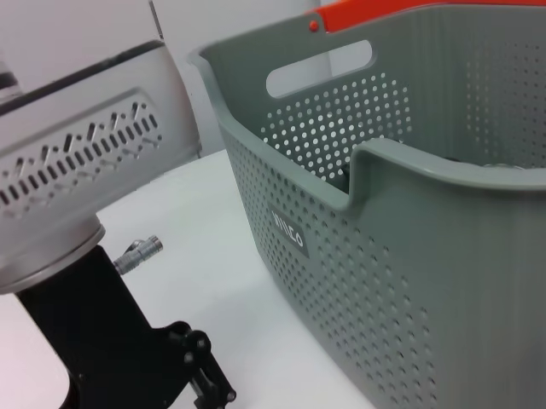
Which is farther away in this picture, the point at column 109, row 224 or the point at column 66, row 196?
the point at column 109, row 224

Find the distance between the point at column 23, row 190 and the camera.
19.6 centimeters

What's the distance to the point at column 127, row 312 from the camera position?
24.9 centimeters

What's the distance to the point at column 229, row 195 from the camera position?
61.9 centimeters

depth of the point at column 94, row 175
20.9 centimeters

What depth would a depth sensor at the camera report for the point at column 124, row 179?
21.7 centimeters

